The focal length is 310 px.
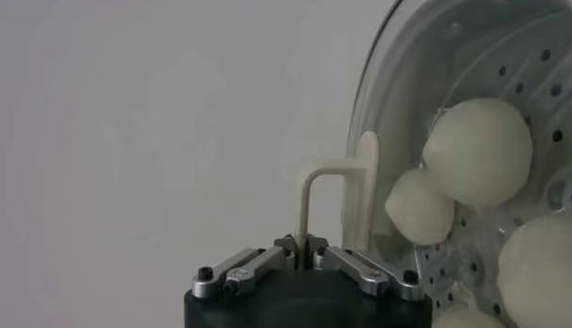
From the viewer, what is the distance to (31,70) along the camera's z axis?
0.464 m

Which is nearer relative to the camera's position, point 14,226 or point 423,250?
point 423,250

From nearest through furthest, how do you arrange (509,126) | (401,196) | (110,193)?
(509,126) < (401,196) < (110,193)

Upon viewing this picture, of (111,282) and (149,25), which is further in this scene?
(111,282)

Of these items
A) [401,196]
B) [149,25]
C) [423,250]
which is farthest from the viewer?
[149,25]

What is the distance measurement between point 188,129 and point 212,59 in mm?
110

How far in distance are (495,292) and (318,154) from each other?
0.992ft

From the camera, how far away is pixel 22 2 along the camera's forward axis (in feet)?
1.458

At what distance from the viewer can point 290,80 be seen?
0.470m

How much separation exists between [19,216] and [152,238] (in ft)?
0.714

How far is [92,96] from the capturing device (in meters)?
0.470

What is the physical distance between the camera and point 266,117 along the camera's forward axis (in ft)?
1.555

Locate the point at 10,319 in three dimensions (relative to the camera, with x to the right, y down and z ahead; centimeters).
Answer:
(-45.8, 25.8, 51.7)

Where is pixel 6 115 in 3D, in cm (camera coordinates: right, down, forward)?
(-42.8, -7.4, 47.3)

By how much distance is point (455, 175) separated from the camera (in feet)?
0.731

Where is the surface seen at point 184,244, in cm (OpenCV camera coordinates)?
(-16.3, 12.8, 49.7)

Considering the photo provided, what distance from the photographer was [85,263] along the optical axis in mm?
505

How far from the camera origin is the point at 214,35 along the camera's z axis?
452 mm

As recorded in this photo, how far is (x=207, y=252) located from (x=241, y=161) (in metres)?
0.160

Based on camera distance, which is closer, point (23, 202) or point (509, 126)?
point (509, 126)

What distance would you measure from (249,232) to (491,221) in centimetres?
34.8

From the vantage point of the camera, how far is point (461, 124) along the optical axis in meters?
0.217

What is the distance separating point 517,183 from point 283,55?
347 mm
